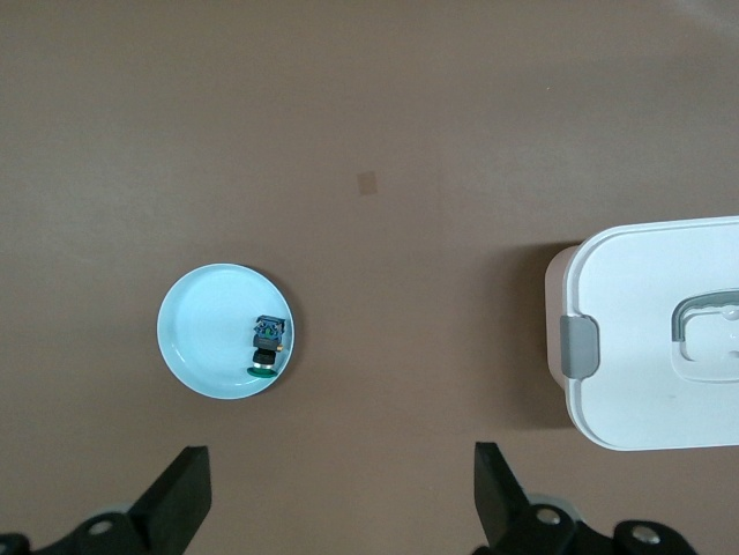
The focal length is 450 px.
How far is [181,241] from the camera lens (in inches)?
23.81

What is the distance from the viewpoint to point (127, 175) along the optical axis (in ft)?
1.960

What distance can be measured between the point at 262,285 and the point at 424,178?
258 millimetres

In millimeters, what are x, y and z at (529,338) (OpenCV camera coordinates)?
(213, 76, 610)

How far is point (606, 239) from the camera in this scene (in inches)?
17.55

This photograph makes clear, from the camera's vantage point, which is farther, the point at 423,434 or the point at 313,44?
the point at 423,434

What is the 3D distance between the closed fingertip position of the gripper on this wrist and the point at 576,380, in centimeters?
37.5

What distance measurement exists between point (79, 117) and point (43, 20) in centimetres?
12.7

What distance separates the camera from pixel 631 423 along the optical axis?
1.516 feet

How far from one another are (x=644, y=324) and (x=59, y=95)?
0.763 metres

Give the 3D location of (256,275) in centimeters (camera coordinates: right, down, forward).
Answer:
(-15.4, -0.9, 59.5)

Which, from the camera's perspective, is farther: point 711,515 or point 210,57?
point 711,515

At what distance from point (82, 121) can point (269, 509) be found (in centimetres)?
59.2

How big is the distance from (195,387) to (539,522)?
23.00 inches

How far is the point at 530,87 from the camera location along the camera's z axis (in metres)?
0.580

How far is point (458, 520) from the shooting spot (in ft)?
2.084

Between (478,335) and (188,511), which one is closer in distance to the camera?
(188,511)

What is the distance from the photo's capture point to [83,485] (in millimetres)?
639

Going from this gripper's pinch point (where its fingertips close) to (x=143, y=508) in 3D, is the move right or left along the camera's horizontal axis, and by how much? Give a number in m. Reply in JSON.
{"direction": "left", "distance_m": 0.049}

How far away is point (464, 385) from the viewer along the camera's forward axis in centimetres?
61.7

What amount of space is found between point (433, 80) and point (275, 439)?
1.748ft

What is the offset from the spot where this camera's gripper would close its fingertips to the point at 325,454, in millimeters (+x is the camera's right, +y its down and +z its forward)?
(-57, 181, 465)

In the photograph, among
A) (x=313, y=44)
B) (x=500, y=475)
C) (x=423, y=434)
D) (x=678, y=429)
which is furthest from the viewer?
(x=423, y=434)

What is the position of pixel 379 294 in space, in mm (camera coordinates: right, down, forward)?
(8, 16, 608)

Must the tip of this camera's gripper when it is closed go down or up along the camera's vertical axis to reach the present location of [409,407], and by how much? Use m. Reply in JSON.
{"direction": "down", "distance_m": 0.111}

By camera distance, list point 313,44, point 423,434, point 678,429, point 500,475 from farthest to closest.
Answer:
point 423,434 > point 313,44 > point 678,429 > point 500,475

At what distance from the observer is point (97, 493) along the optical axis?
2.098 ft
